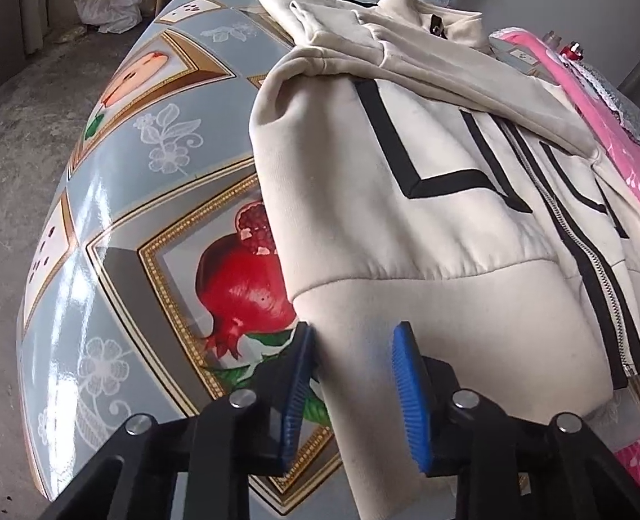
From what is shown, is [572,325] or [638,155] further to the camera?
[638,155]

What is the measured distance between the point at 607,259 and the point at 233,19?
40.5 cm

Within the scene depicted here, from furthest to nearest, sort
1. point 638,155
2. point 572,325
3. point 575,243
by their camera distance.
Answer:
1. point 638,155
2. point 575,243
3. point 572,325

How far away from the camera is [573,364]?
5.37 inches

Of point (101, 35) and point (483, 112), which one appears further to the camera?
point (101, 35)

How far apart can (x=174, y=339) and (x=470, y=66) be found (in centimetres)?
42.5

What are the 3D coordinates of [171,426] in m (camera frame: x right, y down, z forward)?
(-0.038, 0.042, 0.075)

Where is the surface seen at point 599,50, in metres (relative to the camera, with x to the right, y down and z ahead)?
(2.007, -1.532, 1.541)

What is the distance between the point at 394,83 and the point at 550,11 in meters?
2.339

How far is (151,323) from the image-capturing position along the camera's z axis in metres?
0.122

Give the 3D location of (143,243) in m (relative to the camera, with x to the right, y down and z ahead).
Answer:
(-0.077, -0.006, 0.137)

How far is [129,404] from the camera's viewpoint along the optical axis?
0.105m

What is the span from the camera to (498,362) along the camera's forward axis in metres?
0.138

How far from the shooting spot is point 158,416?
10.6 centimetres

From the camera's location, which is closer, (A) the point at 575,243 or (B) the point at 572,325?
(B) the point at 572,325

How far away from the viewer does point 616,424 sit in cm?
14.3

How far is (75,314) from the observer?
4.60 inches

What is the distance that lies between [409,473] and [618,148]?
2.398 ft

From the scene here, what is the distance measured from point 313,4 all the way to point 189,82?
7.46 inches

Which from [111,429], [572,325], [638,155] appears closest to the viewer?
[111,429]

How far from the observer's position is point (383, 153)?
0.210m

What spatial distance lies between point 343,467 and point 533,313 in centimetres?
11.9

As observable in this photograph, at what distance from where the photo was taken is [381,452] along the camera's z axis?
113 millimetres
